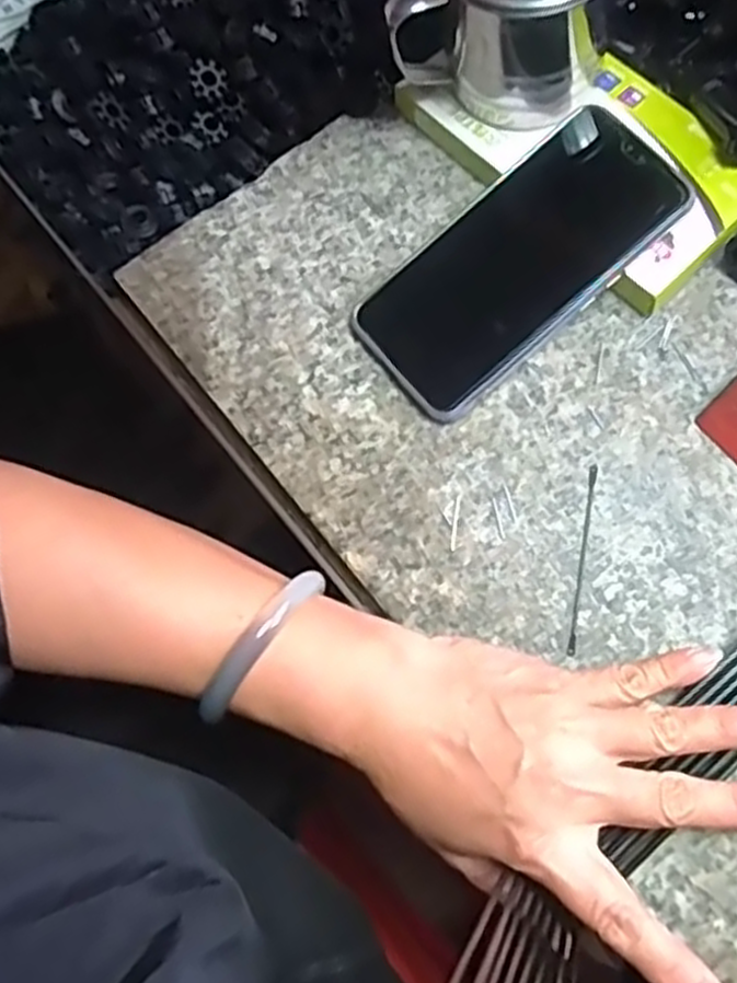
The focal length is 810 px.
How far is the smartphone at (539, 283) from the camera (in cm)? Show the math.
Edges: (388, 373), (650, 147)
True size across the line of sight: about 16.2 cm
Size in pixels = sqrt((650 - 388)^2 + (373 - 147)^2) = 346 px
Depth = focal length * true size / size in pixels = 810 * 16.2 / 346 = 37.9 cm
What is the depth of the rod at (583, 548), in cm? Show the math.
Edges: (594, 464), (569, 659)
True size across the line of sight: about 8.6 cm
Size in pixels = sqrt((594 - 569)^2 + (659 - 464)^2) = 197 px
Depth = focal length * true size / size in pixels = 810 * 8.6 / 197 = 35.4 cm
